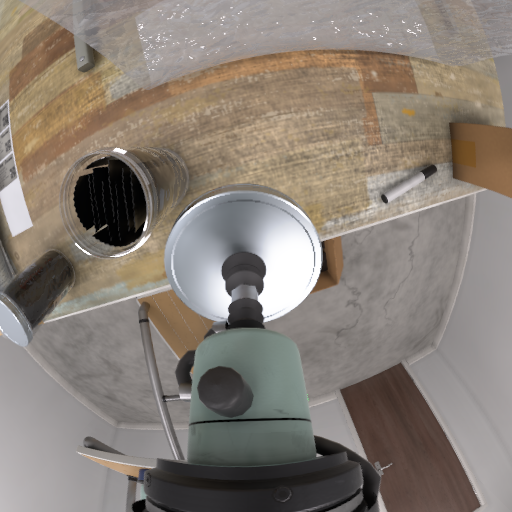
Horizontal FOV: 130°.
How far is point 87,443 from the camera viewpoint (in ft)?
1.199

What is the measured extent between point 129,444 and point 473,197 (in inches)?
168.83

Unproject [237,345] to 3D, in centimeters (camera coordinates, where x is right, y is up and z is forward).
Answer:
(-0.6, -2.7, 6.4)

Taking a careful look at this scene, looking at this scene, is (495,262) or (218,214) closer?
(218,214)

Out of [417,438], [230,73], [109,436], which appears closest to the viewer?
[230,73]

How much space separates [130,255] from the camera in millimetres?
315

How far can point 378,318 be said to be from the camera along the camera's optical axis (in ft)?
5.122

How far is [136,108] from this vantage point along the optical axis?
0.735ft

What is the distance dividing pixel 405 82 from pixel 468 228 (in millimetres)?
1779

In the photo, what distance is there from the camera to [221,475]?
29 millimetres

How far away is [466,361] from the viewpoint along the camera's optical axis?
1.372m

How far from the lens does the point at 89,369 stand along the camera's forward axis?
151.9cm

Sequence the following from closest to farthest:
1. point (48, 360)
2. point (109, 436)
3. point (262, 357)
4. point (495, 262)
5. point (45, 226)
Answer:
1. point (262, 357)
2. point (45, 226)
3. point (495, 262)
4. point (48, 360)
5. point (109, 436)

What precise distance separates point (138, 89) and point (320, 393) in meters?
2.568

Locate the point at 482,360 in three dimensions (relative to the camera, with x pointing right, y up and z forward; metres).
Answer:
(2.085, -0.962, 1.144)

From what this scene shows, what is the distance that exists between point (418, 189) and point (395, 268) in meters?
1.260

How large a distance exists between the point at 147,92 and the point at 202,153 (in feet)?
0.394

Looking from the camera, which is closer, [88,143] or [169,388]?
[88,143]

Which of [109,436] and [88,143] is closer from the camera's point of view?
[88,143]

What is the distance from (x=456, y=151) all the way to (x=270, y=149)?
0.370m

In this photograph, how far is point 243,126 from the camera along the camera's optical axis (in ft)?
0.841

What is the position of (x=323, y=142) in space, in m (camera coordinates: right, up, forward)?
(0.093, 0.157, 0.275)

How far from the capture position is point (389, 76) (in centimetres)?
22.8
